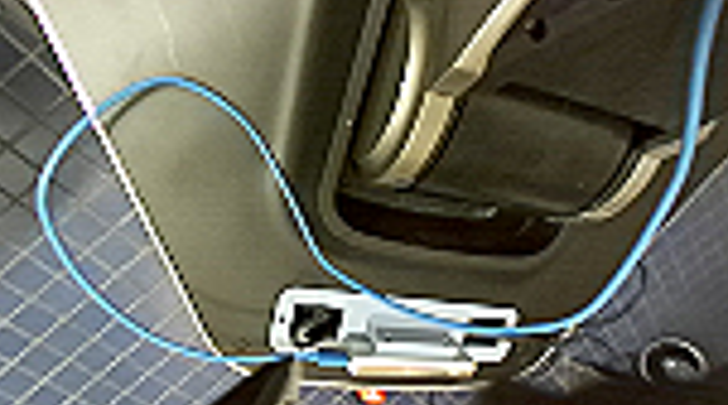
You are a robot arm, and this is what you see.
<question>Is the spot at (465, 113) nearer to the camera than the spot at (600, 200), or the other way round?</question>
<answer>The spot at (465, 113) sits closer.</answer>
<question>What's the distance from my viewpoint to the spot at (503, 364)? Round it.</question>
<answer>It's roughly 16 inches from the lens.</answer>
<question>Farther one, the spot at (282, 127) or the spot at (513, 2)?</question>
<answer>The spot at (282, 127) is further away.</answer>
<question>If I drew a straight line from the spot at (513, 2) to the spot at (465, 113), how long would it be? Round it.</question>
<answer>Best guess: 2 inches.</answer>
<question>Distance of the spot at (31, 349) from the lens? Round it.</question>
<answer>Roughly 24 inches from the viewpoint.</answer>
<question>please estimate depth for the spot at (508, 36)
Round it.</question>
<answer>About 7 inches.</answer>
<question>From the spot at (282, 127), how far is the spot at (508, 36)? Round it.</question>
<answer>6 inches</answer>
